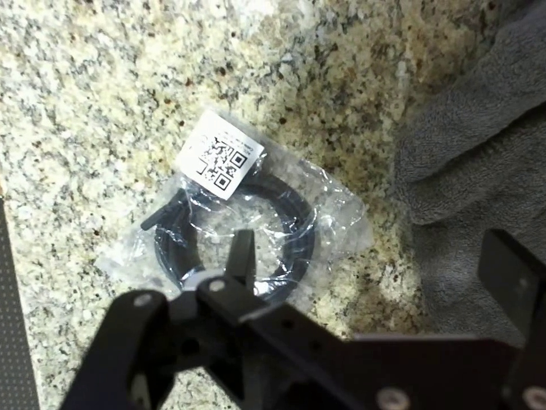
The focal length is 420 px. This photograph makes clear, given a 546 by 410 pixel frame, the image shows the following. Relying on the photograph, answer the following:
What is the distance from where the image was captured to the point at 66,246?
1.241ft

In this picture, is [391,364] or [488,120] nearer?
[391,364]

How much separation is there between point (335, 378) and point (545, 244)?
340 millimetres

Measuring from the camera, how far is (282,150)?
33.0cm

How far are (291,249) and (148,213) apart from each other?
12.8 centimetres

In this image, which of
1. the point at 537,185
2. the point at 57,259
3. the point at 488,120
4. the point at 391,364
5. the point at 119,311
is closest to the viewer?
the point at 391,364

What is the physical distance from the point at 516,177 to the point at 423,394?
0.282 m

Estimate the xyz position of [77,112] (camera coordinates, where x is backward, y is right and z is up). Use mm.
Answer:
(-345, -158, 75)

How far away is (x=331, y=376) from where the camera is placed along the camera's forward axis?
0.074 meters

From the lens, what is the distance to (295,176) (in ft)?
1.096

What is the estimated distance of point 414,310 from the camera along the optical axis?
0.374 m

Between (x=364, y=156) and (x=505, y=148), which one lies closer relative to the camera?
(x=505, y=148)

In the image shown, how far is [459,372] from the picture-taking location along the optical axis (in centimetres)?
8.4

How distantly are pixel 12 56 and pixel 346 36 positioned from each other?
0.854ft

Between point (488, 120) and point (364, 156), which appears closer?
point (488, 120)

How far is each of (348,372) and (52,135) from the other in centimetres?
34.9

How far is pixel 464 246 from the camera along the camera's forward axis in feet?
1.084

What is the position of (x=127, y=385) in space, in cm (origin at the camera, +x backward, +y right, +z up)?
(-8.2, -2.8, -3.5)

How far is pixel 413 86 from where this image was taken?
320mm

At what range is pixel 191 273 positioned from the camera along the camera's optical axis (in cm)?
35.3

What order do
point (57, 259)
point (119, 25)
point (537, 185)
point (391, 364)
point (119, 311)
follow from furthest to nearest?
point (57, 259)
point (119, 25)
point (537, 185)
point (119, 311)
point (391, 364)

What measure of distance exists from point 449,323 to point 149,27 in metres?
0.344

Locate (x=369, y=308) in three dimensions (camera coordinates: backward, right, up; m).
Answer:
(-0.376, 0.088, -0.095)
